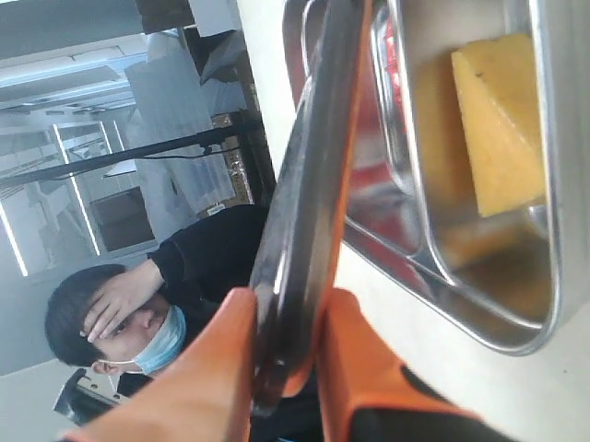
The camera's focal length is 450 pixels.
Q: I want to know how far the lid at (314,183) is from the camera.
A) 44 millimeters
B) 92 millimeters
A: B
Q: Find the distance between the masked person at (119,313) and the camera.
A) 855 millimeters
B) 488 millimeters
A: A
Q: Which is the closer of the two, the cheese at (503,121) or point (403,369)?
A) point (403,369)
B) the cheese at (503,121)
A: A
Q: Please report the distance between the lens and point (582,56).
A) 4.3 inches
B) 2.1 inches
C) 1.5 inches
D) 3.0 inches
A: A
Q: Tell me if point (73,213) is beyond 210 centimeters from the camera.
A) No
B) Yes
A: B
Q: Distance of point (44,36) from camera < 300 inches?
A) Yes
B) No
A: A
